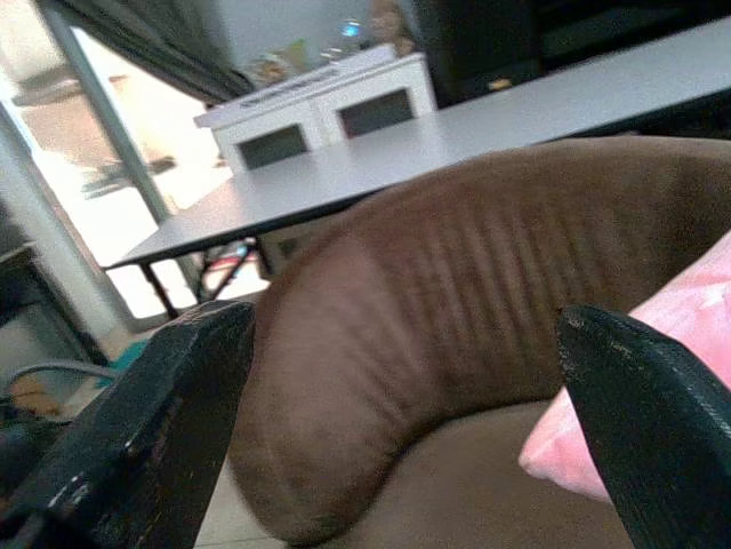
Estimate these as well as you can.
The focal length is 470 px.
Operator: What distance is there between point (632, 251) and point (288, 464), in centimetres? Say it as you would aloud.
Robot: fifty-two centimetres
Operator: Need the closer of point (532, 246) and point (688, 488) to the camera.
Robot: point (688, 488)
Operator: If you measured from the camera, would point (366, 296) or point (681, 504) be closer?
Robot: point (681, 504)
Operator: Let me know the depth of point (632, 251). Measure in centimetres. Say it as you would aloud.
Robot: sixty-two centimetres
